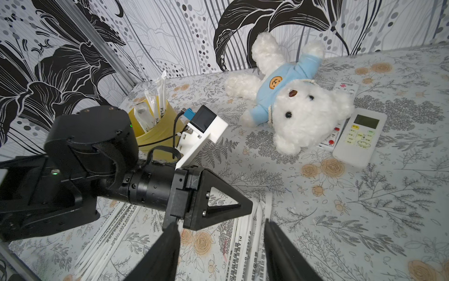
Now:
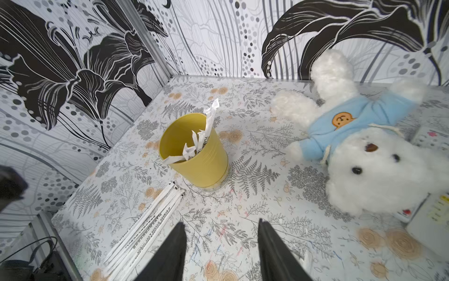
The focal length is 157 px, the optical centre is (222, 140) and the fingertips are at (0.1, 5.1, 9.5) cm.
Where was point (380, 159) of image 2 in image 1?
[300, 100]
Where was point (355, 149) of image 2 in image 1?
[283, 98]
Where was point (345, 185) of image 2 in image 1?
[284, 130]
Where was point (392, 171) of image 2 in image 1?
[310, 107]
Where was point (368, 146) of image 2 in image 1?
[291, 92]
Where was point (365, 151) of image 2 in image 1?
[289, 96]
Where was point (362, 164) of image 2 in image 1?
[290, 107]
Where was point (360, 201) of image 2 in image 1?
[295, 139]
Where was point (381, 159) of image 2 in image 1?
[301, 100]
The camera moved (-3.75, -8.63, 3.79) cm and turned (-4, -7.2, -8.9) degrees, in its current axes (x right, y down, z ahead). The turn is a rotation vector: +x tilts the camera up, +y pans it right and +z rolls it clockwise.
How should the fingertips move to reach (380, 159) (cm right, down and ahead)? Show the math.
In image 1: (300, 100)
Lens distortion: small, but non-square pixels can throw off triangulation
Estimated depth ≈ 22.1 cm
Right of the camera ≈ 22.3 cm
Down from the camera ≈ 2.5 cm
From the fingertips = (right, down, depth) - fingertips = (22.3, 2.5, 22.1) - (0.1, 5.1, 9.5) = (22.2, -2.6, 12.6) cm
Between the fingers? no
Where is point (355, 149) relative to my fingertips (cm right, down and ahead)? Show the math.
In image 1: (283, 98)
Lens distortion: small, but non-square pixels can throw off triangulation
Estimated depth ≈ 24.1 cm
Right of the camera = (x - centre x) · depth / focal length = (355 - 222) · 24.1 / 157 = 20.4 cm
Down from the camera = (y - centre y) · depth / focal length = (149 - 140) · 24.1 / 157 = 1.4 cm
From the fingertips = (right, down, depth) - fingertips = (20.4, 1.4, 24.1) - (0.1, 5.1, 9.5) = (20.3, -3.7, 14.6) cm
Between the fingers? no
